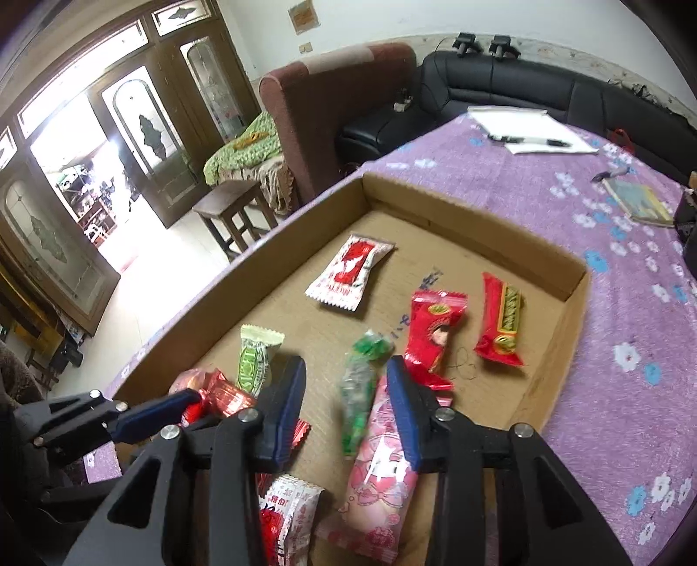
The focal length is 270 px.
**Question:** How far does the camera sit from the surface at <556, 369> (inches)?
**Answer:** roughly 4.0 inches

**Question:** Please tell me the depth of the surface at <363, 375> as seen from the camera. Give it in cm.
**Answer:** roughly 13.4 centimeters

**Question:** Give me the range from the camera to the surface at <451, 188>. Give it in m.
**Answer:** roughly 0.241 meters

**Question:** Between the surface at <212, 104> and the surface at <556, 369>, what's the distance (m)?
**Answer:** roughly 3.318 meters

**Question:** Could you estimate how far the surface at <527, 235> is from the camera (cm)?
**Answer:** roughly 14.2 centimeters

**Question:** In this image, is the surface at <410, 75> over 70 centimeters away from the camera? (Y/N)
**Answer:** Y

